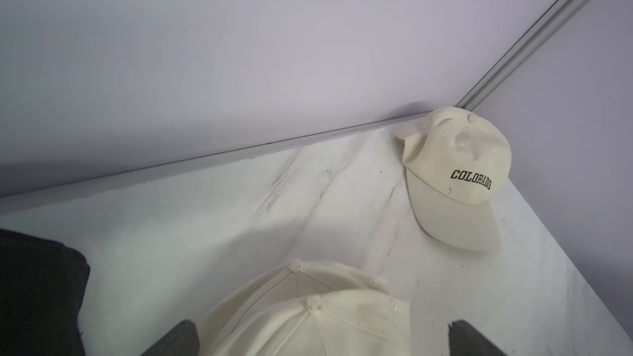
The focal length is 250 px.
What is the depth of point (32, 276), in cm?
15.1
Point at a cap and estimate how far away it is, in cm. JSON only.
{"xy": [456, 154], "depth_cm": 39.3}
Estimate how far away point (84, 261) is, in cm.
22.7
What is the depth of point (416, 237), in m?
0.381
